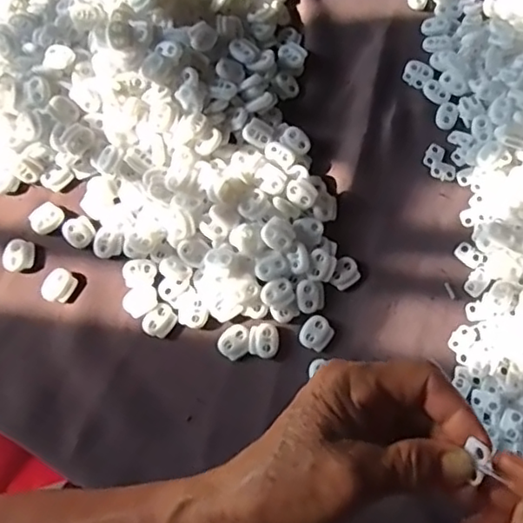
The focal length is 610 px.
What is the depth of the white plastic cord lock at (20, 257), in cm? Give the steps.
Opposite edges: (18, 238), (18, 272)
True span: about 2.4 cm
Span in the image = 272 - 238 = 34 px
Depth = focal length * true span / span in the image = 610 * 2.4 / 34 = 43.1 cm
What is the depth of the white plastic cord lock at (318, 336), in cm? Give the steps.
Opposite edges: (326, 318), (306, 348)
True span: about 2.4 cm
Span in the image = sqrt((326 - 306)^2 + (348 - 318)^2) = 36 px
Depth = focal length * true span / span in the image = 610 * 2.4 / 36 = 40.7 cm
